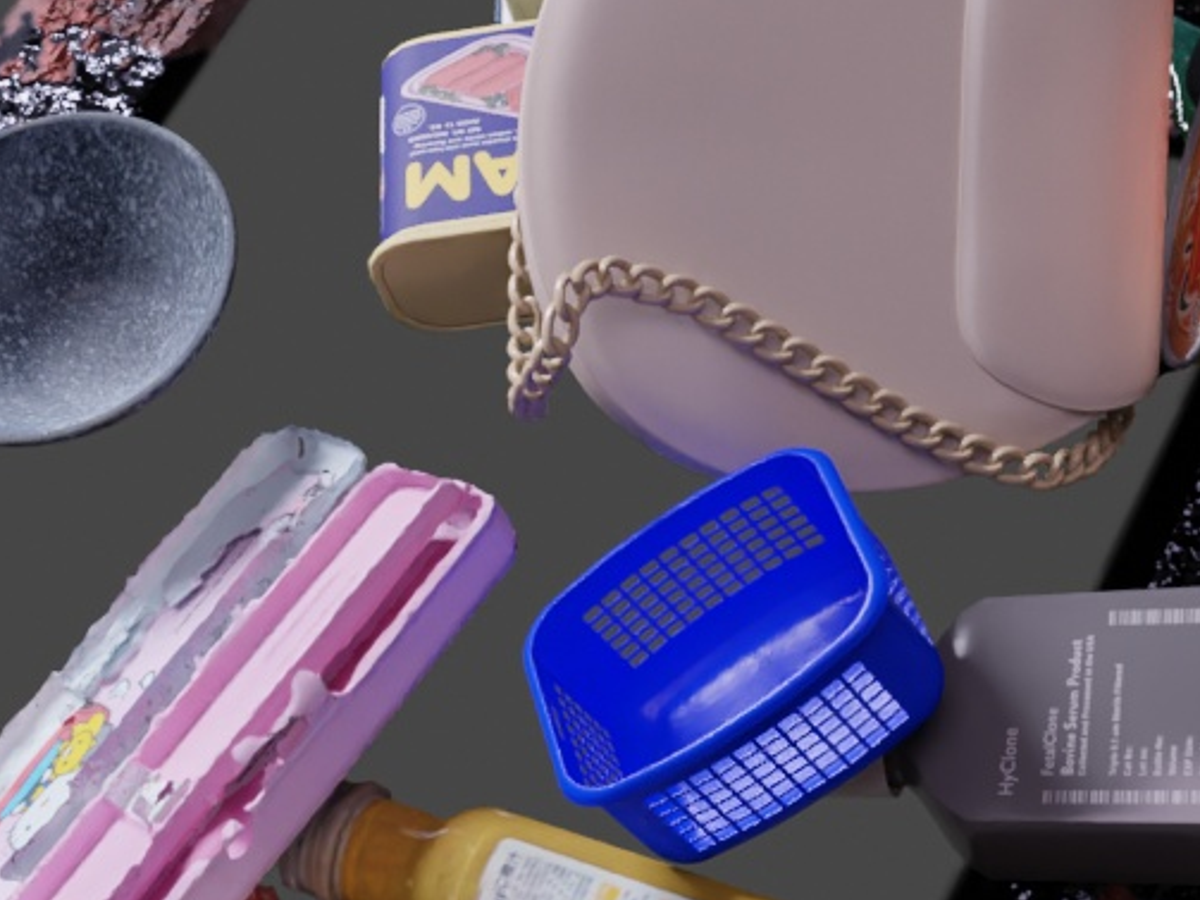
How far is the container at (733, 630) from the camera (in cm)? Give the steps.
Opposite edges: (556, 778), (897, 567)
Physical size ≈ 12.1 cm
Apparent size = √((897 - 556)² + (778 - 567)²) = 401 px
Focal length ≈ 2190 px
Depth = focal length × physical size / apparent size = 2190 × 12.1 / 401 = 66.1 cm
